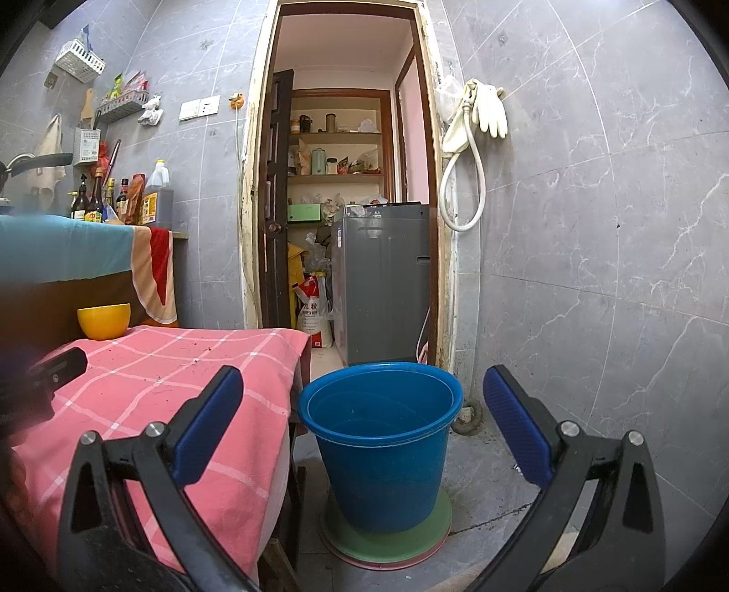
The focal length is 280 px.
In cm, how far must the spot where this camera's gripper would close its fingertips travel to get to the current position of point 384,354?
129.4

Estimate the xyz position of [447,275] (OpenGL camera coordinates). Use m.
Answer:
(0.320, 0.051, -0.986)

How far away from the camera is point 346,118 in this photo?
210.4 cm

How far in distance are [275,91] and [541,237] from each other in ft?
6.177

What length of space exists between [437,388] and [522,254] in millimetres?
501

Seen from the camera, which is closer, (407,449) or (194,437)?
(194,437)

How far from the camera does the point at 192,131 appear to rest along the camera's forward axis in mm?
785

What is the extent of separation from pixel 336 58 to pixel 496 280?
7.295 feet

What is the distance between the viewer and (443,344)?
102.8 centimetres

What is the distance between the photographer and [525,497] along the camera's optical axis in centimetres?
50.8

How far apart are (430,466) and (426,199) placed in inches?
59.62

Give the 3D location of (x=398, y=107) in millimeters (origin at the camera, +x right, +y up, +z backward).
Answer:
(313, 1458, -1881)

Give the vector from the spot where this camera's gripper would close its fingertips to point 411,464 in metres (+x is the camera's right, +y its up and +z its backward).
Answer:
(0.071, -0.206, -0.199)

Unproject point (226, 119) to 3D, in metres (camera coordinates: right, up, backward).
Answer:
(-0.490, 0.626, -0.801)

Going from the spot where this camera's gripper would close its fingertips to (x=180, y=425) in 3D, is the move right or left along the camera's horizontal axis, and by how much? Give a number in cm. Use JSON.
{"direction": "left", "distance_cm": 5.9}

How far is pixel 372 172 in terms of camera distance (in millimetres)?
2127

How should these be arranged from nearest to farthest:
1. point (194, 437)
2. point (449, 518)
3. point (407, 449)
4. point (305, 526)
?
1. point (194, 437)
2. point (407, 449)
3. point (449, 518)
4. point (305, 526)

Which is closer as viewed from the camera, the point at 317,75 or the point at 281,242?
the point at 281,242

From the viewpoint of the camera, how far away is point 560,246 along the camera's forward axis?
1.815 ft

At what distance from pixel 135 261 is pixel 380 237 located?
1.028m

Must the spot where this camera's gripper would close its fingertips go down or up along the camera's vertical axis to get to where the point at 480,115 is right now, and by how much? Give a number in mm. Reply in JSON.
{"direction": "up", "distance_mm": 550}

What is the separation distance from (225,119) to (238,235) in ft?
1.486

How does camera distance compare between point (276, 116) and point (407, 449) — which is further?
point (276, 116)

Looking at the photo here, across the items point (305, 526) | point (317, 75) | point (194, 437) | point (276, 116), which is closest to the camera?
point (194, 437)

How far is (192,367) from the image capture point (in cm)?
33.8

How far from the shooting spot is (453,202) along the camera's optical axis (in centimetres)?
93.4

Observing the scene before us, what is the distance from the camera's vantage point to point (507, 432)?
3.38 inches
